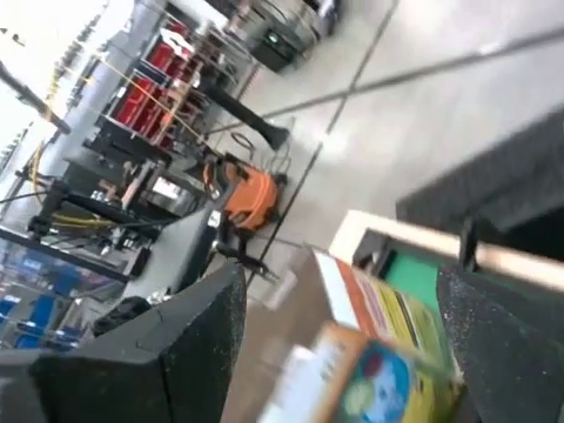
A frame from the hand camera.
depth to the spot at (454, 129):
5.4 ft.
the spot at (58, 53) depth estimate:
11.3 ft.
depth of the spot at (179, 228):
3.8 ft.
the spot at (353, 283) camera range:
0.8 ft.
